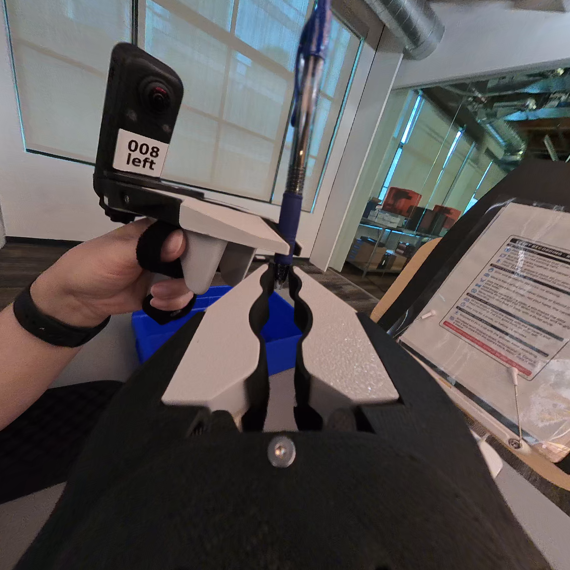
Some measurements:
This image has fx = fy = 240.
how far away is the spot at (330, 122) from the camera in this shot
(Unit: metres) A rough figure will do.

3.1 m

Can you estimate how far the spot at (209, 106) is from the spot at (61, 59)? (Unit: metres) A rough figure will do.

1.1 m

Which is closest to the camera between the spot at (191, 556) and the spot at (61, 59)?

the spot at (191, 556)

